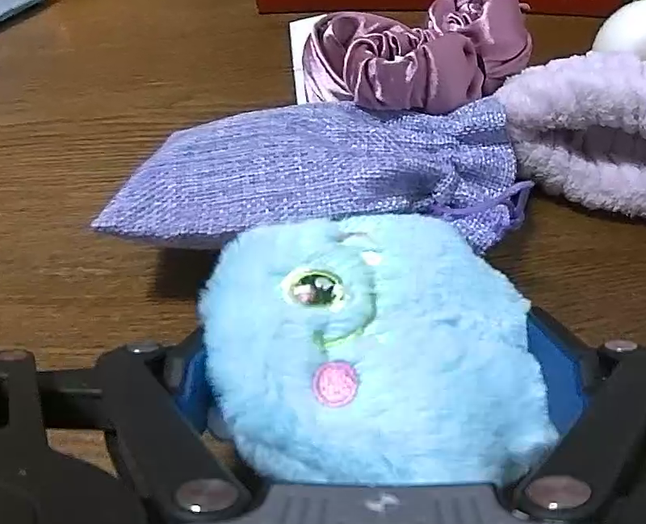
From this vantage point, how far off is pixel column 56, row 354?
Pixel column 56, row 354 sits about 18.1 centimeters away.
Relative to the camera, is pixel column 246, row 186 nearer than pixel column 332, row 64?
yes
Pixel column 644, row 268 closer than 30 centimeters to the lens?
yes
